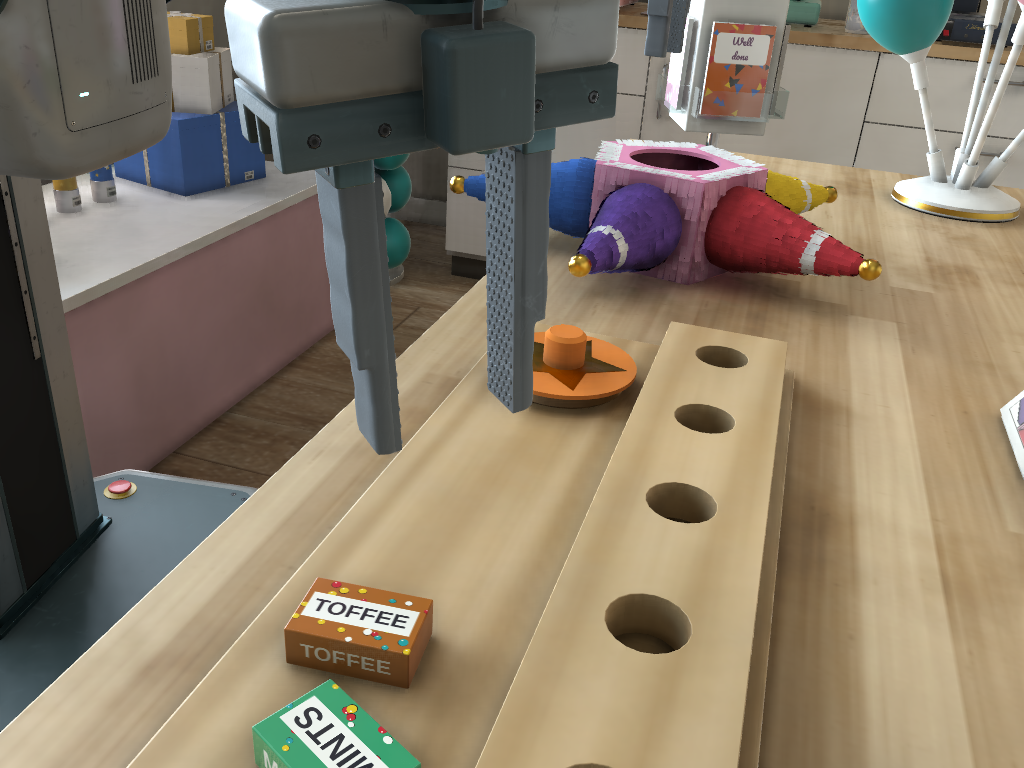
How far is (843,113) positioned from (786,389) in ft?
6.65

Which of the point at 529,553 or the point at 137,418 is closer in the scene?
the point at 529,553

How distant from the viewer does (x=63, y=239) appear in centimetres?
181.4

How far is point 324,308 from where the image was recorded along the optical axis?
8.279 ft

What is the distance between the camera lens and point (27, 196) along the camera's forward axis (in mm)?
1053

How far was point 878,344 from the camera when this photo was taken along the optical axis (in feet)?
2.51

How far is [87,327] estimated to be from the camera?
1.64 meters

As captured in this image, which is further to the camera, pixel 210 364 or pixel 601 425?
pixel 210 364

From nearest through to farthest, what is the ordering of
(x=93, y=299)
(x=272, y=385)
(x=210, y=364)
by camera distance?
(x=93, y=299), (x=210, y=364), (x=272, y=385)

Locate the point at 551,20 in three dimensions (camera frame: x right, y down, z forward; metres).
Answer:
(0.013, -0.123, 0.302)

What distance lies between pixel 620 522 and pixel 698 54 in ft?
4.32

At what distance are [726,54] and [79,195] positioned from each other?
4.608ft

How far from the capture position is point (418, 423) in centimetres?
59.4

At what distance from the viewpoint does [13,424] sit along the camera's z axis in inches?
42.54

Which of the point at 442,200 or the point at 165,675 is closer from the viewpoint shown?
the point at 165,675

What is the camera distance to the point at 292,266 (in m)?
2.31

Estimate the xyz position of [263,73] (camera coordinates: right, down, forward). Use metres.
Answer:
(-0.075, -0.093, 0.268)

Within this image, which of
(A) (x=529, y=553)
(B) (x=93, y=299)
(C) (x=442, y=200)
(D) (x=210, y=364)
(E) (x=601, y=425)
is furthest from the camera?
(C) (x=442, y=200)

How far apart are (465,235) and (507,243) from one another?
8.516 ft

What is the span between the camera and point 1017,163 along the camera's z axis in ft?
7.68

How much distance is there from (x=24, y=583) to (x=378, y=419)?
3.262ft

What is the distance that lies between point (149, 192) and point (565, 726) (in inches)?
82.68

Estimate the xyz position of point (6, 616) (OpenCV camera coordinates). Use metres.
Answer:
(-0.630, 0.290, 1.111)
